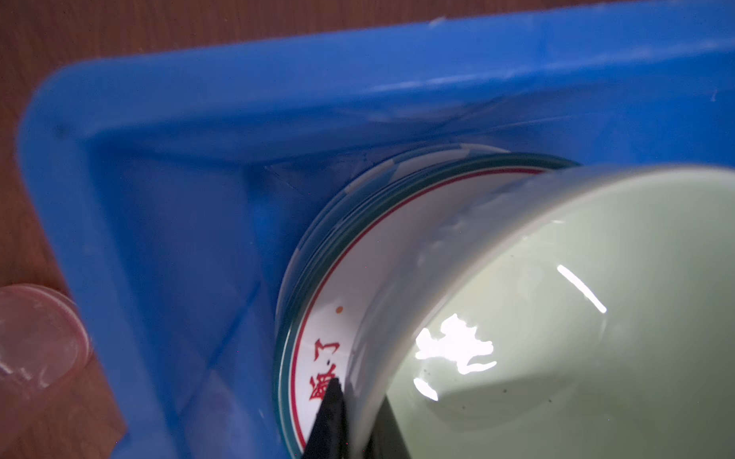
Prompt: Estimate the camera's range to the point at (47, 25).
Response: 12 centimetres

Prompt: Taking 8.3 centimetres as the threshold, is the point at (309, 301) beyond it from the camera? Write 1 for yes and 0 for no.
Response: 1

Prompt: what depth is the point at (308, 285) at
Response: 11 centimetres

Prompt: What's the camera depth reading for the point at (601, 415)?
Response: 12 centimetres

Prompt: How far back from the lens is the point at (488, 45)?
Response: 6 centimetres

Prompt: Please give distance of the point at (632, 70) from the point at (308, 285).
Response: 11 centimetres

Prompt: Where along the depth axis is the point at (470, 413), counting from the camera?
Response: 14 centimetres

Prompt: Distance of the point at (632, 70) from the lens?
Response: 7 centimetres

